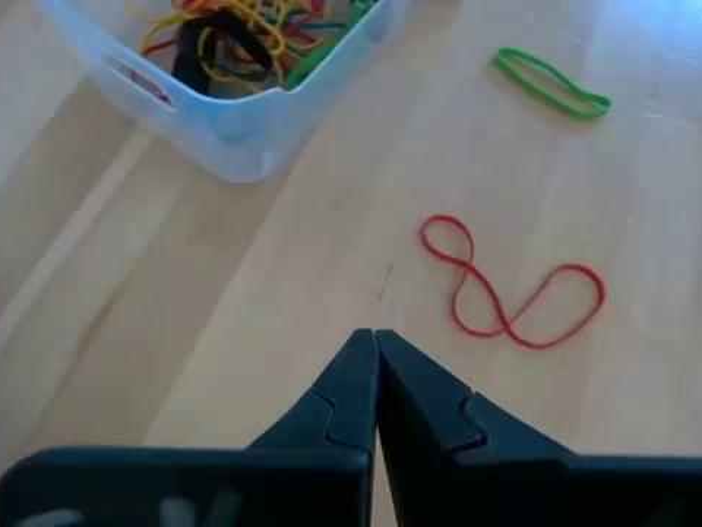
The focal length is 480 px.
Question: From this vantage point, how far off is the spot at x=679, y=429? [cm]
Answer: Looks like 25.0 cm.

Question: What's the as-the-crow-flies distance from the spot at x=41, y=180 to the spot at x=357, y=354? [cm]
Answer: Straight line: 24.0 cm.

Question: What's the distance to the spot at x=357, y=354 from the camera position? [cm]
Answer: 9.0 cm, roughly.

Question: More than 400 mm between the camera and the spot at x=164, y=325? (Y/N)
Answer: N.

